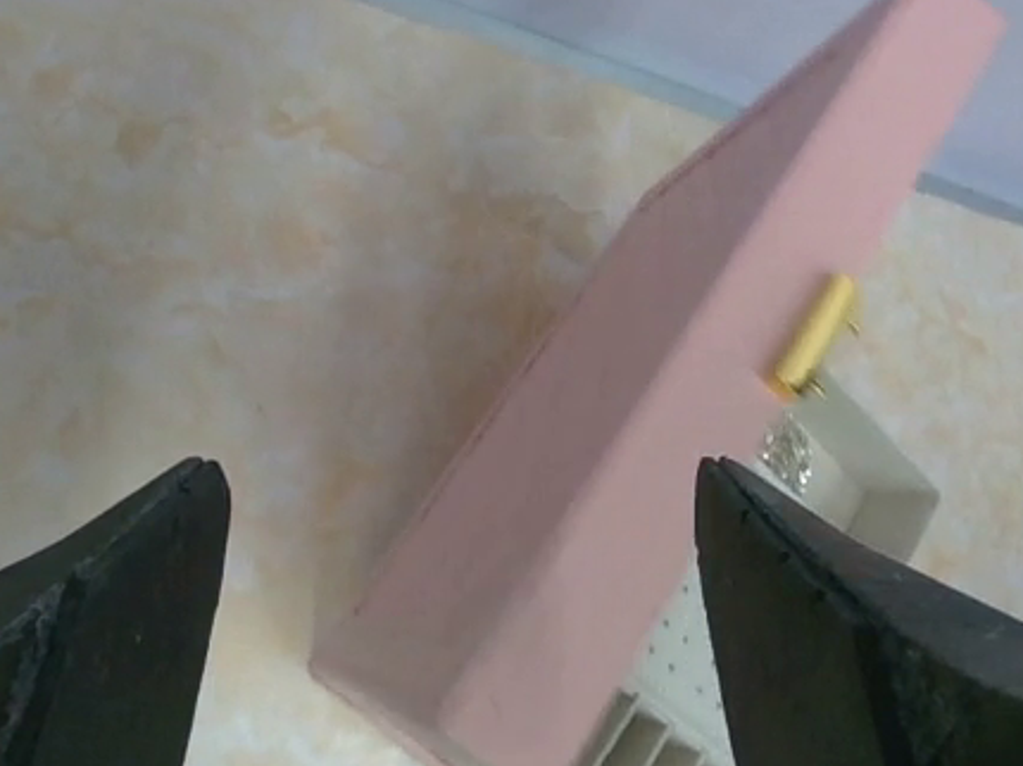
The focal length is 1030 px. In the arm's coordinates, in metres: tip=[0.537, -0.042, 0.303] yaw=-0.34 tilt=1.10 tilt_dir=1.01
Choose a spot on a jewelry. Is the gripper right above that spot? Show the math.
Jewelry: at (795, 455)
Going straight down, the gripper lands at: (169, 515)
Gap right in the picture ~ 0.298 m
Gap up in the picture ~ 0.033 m
Picture right, in the arm's axes = (cos(yaw), sin(yaw)) = (cos(-0.34), sin(-0.34)) = (0.943, -0.333)
Picture up, in the arm's axes = (-sin(yaw), cos(yaw)) = (0.333, 0.943)
Move = gap right * picture right + gap up * picture up = 0.298 * (0.943, -0.333) + 0.033 * (0.333, 0.943) = (0.292, -0.068) m
Target = tip + move = (0.537, -0.042) + (0.292, -0.068) = (0.829, -0.110) m
Distance to move = sqrt(0.292**2 + (-0.068)**2) = 0.300 m
Lined up (within 0.02 m)? 0.300 >= 0.02, so no
